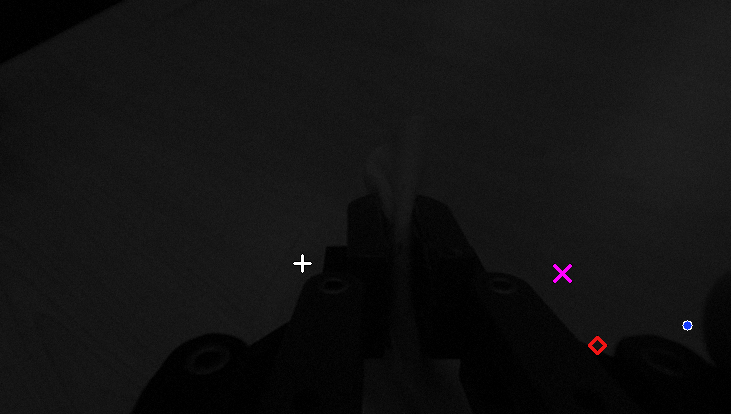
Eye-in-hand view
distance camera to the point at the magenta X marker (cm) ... 17
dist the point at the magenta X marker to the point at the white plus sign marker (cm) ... 12
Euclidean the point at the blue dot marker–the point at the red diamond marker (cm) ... 4
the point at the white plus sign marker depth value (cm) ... 18
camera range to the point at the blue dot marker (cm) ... 15
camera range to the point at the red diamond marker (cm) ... 15
